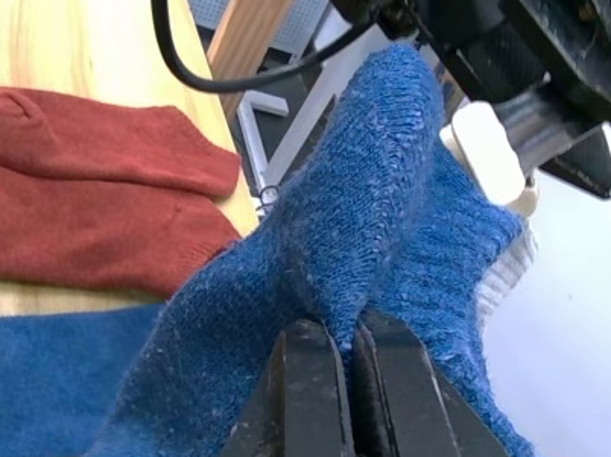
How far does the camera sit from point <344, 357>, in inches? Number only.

3.5

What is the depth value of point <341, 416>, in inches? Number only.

2.7

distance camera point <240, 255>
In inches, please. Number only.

4.6

